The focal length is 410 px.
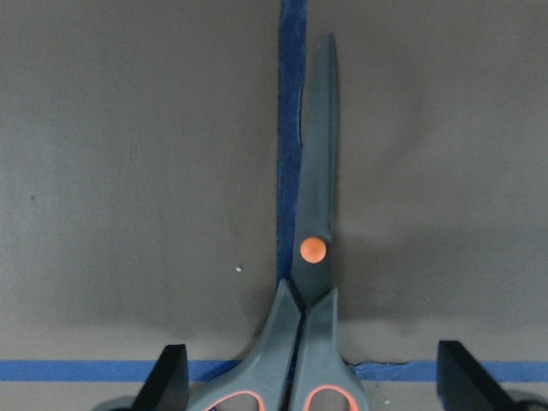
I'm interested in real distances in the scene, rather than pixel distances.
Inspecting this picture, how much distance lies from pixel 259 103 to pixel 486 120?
0.089 m

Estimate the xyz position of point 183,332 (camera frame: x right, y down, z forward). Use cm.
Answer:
(-3.8, 5.5, 17.5)

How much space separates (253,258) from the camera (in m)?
0.170

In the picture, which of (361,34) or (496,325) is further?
(496,325)

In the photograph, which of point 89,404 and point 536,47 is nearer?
point 536,47

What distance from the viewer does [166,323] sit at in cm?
17.4

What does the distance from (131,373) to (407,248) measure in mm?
131

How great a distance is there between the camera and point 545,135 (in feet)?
0.526

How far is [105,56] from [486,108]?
148mm

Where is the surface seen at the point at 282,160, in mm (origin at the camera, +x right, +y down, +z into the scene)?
(4, -18, 163)

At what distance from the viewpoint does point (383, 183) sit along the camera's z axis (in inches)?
6.43

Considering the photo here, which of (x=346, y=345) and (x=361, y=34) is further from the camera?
(x=346, y=345)

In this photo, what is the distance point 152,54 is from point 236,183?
0.058 metres

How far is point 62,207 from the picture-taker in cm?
16.6

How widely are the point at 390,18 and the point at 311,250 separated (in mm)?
94

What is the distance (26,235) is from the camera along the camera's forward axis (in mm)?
168

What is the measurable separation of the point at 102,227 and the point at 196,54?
0.079 meters

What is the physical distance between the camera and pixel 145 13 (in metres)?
0.152

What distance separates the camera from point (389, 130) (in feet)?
0.524

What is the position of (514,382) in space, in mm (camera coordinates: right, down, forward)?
(107, 79, 181)

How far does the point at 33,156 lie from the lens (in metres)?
0.161
